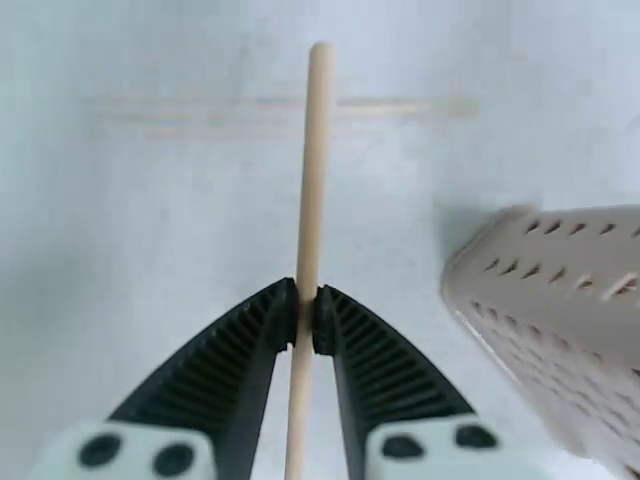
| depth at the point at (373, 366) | 3.9 in |
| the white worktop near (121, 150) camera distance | 8.4 in |
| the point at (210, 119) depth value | 8.7 in |
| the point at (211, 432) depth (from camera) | 3.2 in |
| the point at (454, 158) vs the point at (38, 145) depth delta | 1.3 in |
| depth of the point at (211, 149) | 8.7 in |
